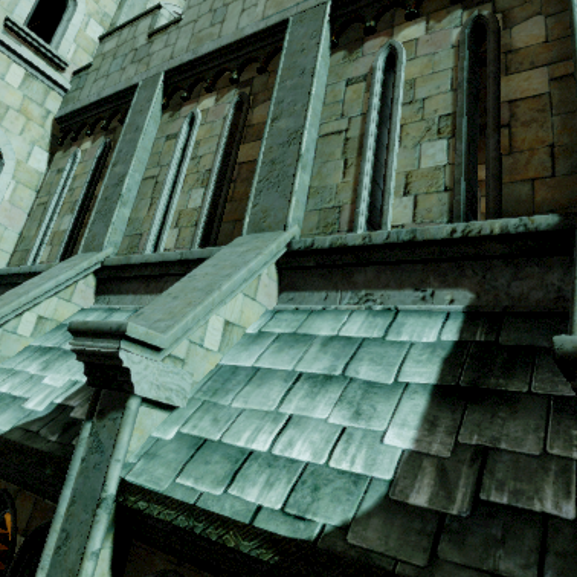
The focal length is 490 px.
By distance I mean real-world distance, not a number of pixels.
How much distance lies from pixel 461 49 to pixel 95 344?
14.8 feet

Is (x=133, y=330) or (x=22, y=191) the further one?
(x=22, y=191)

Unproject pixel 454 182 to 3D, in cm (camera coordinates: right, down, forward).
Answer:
(149, -99, 451)

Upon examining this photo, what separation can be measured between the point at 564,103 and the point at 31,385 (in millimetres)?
5732

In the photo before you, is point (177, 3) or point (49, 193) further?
point (177, 3)

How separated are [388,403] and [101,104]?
8.24m

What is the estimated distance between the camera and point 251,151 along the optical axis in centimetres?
623

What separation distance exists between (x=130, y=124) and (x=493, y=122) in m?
5.74

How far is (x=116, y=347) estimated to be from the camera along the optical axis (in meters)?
3.34

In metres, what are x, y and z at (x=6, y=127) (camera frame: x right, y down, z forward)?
(-5.62, -3.21, 8.96)

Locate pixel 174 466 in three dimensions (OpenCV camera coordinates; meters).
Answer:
(-0.76, 1.15, 3.34)

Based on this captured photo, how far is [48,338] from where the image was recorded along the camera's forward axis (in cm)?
607

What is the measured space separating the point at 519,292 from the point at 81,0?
11340 mm

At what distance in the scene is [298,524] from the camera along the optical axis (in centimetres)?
270

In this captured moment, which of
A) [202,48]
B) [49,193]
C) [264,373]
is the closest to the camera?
[264,373]

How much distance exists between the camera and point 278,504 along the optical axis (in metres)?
2.85

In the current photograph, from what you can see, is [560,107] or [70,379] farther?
[70,379]

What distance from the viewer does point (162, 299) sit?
14.1ft

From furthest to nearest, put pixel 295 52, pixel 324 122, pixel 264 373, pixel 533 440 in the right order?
1. pixel 295 52
2. pixel 324 122
3. pixel 264 373
4. pixel 533 440

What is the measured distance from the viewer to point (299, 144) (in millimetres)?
5405

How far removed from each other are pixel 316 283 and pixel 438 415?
2.12m

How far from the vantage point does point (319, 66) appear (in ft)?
19.0

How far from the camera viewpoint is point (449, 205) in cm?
450
